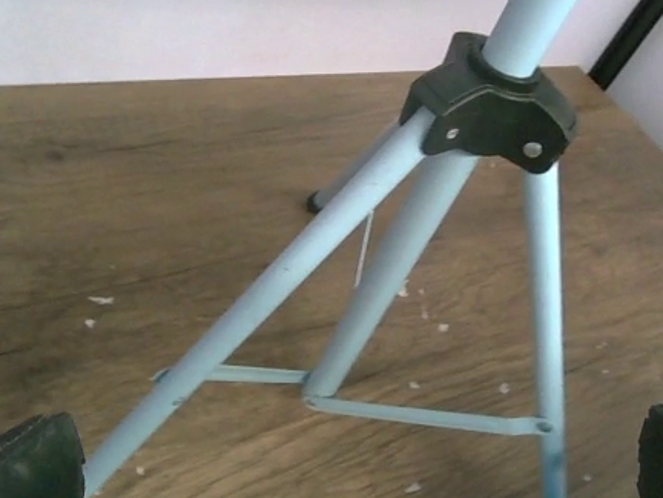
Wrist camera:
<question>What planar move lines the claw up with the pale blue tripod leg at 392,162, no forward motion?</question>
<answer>12 millimeters to the right, 5 millimeters up</answer>
